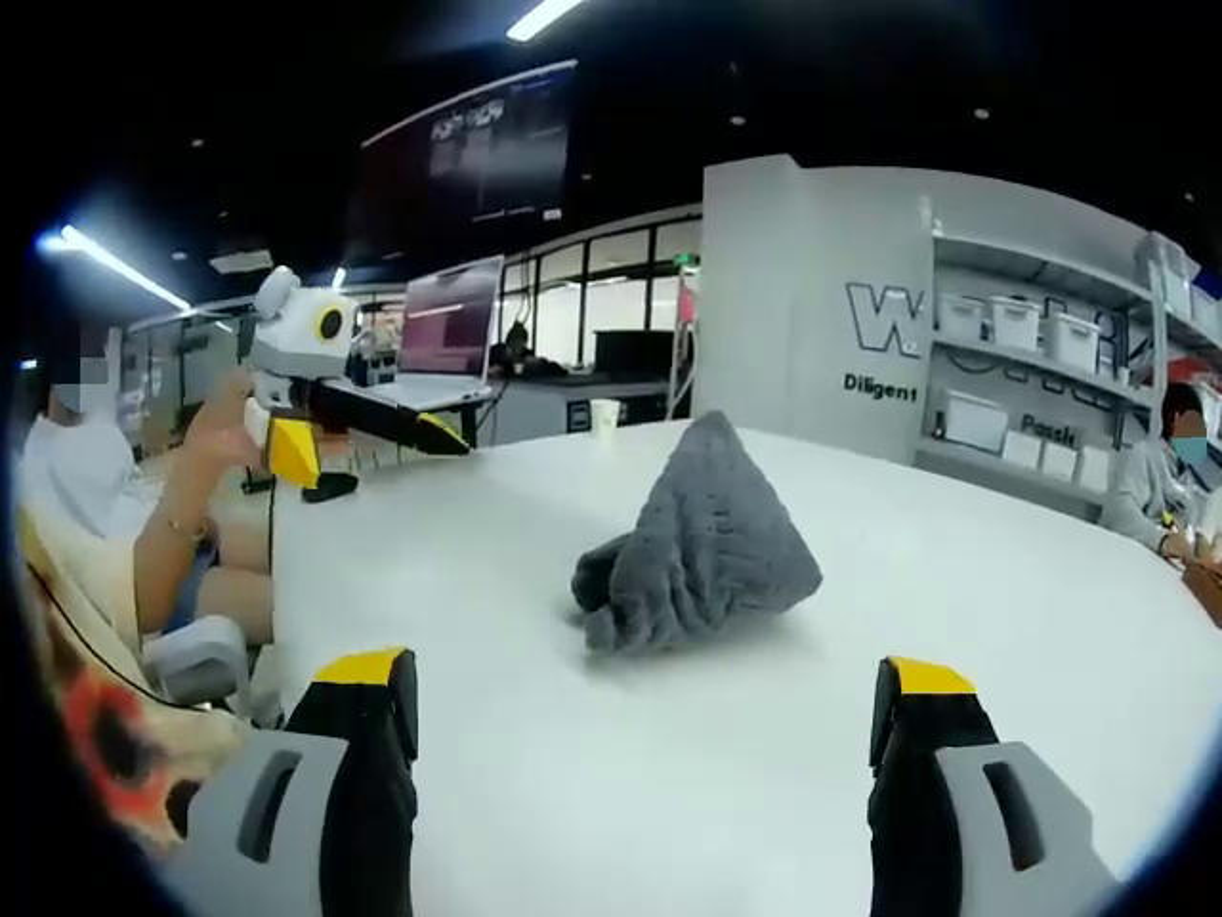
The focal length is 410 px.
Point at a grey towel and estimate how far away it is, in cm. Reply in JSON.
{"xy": [715, 553], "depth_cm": 26.4}
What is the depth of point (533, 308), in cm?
500.2
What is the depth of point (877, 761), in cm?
6.8
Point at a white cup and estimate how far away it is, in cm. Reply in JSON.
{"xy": [604, 409], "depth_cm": 92.5}
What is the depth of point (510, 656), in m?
0.256
